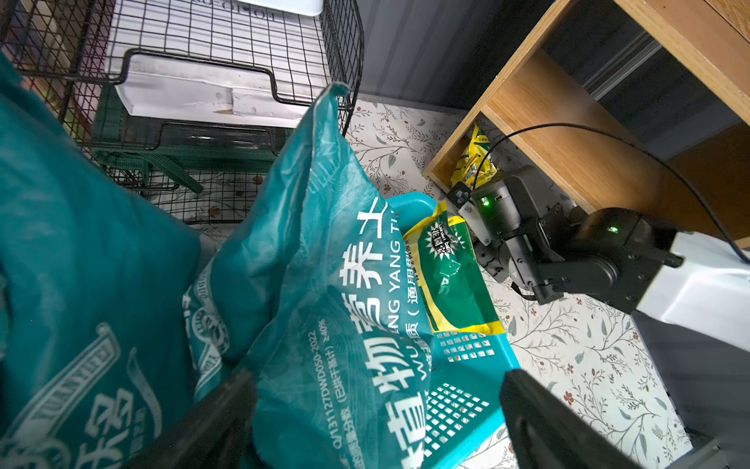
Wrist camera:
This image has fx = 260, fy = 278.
<question>Is the teal basket @ [472, 358] to your left, gripper-wise?</question>
<answer>no</answer>
<question>Which direction, left or right, aligns the end effector with the teal bag @ [303, 305]?</question>
<answer>left</answer>
<question>Robot, how far forward along the tool axis is the teal basket @ [472, 358] from your fingertips (metres)? A rough figure will do. Leave out the unit.</question>
<answer>0.17</answer>
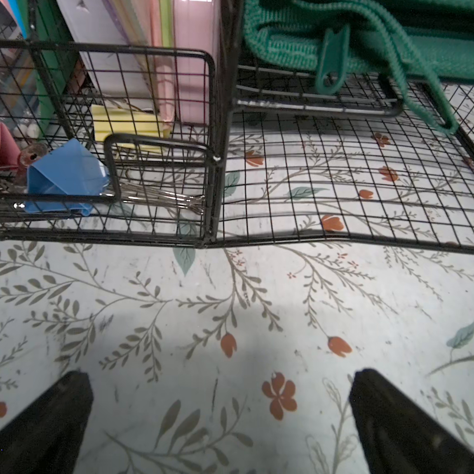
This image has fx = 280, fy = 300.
<question>Is the teal bag @ [430, 29] to your left, gripper-wise?</question>
<answer>no</answer>
<question>Robot, how far forward along the tool axis is the teal bag @ [430, 29] from your fingertips (metres)? A rough figure will do. Leave out the unit.</question>
<answer>0.06</answer>
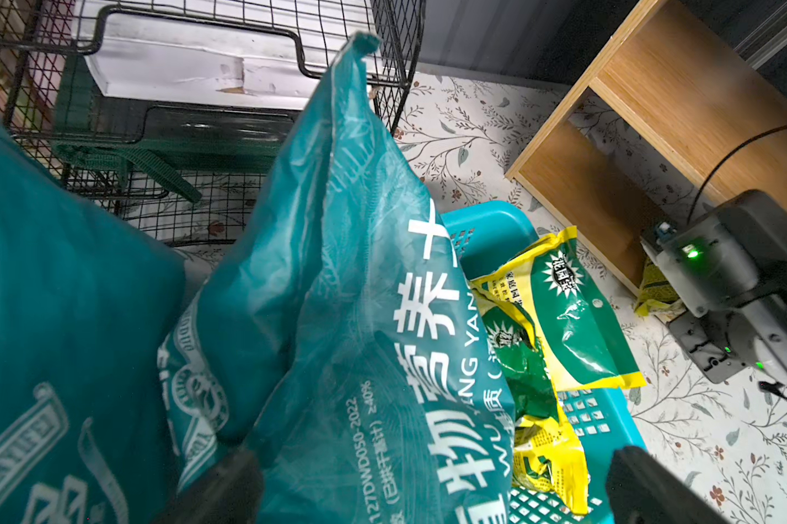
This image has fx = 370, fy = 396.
<question>Is the teal bag @ [376, 493] to your left, gripper-wise?</question>
<answer>yes</answer>
